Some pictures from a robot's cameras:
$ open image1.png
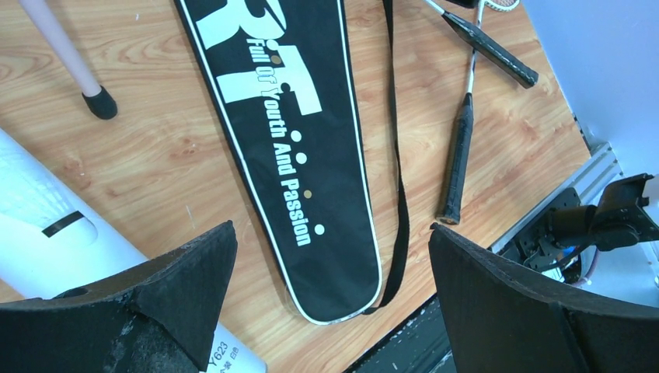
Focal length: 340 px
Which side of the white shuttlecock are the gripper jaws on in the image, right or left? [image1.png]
right
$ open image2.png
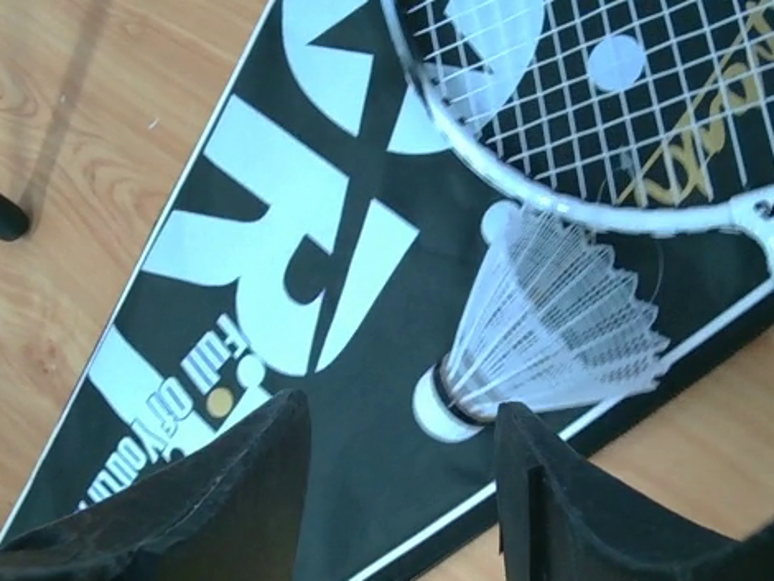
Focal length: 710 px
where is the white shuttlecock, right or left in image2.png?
right
